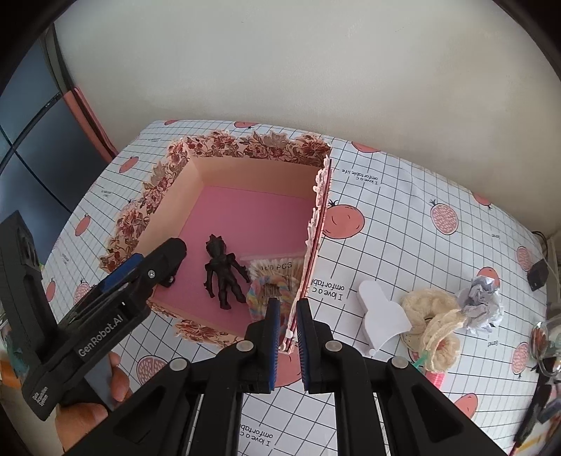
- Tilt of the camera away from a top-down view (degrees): 32
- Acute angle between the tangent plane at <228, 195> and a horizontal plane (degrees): 1
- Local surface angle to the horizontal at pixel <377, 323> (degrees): 7
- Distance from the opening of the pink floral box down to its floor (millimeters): 113
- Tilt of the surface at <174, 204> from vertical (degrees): 0
